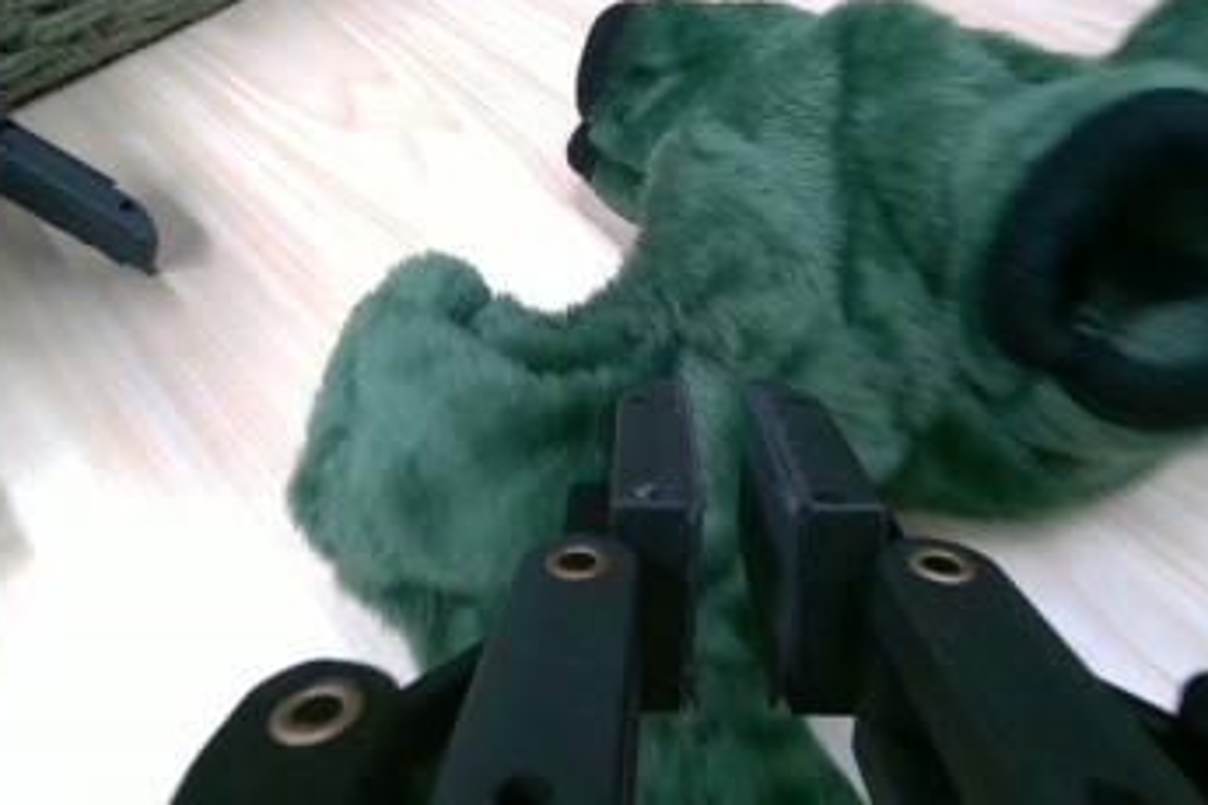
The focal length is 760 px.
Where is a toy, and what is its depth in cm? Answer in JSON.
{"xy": [1010, 239], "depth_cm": 11.5}
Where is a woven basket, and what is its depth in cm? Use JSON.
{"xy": [61, 15], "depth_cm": 24.6}
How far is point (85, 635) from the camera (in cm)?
16.0
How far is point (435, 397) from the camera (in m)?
0.122
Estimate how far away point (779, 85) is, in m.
0.168
